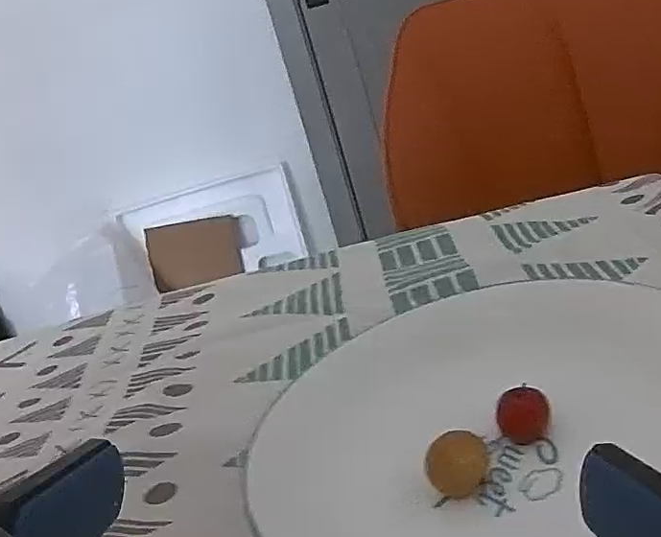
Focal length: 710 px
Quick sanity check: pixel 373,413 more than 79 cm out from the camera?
no
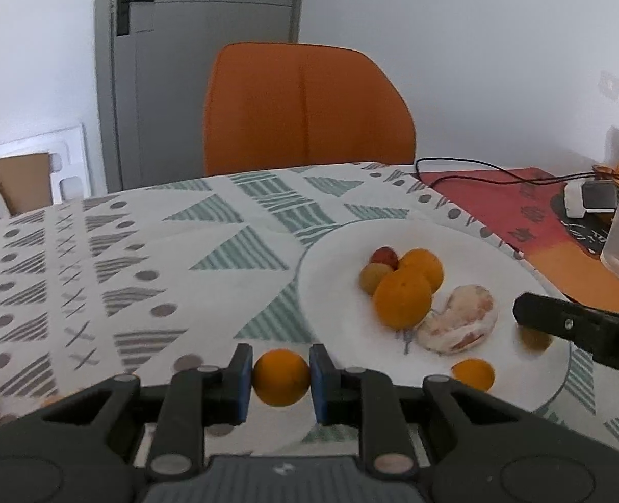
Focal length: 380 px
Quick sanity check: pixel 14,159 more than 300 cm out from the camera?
no
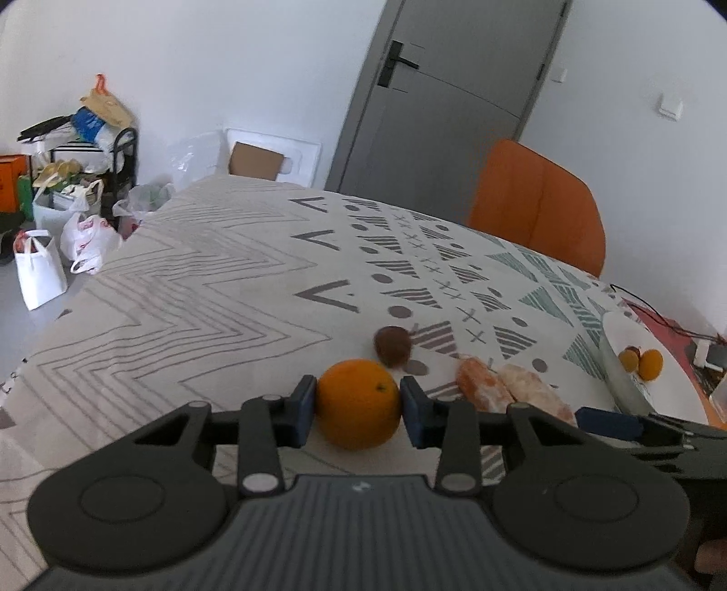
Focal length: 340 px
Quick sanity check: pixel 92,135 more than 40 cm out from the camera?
yes
